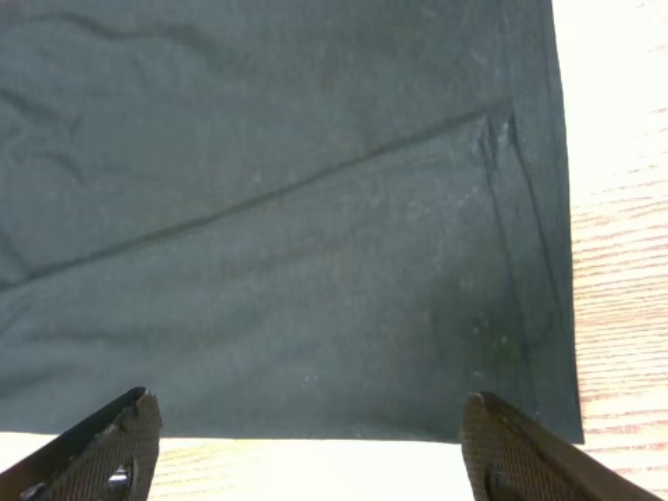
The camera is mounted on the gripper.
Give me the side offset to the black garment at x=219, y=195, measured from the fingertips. Roughly 0.059m to the left.
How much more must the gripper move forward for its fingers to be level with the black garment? Around 0.204m to go.
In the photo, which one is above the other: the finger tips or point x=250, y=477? The finger tips appear above point x=250, y=477 in the photo.
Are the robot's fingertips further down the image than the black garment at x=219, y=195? Yes.
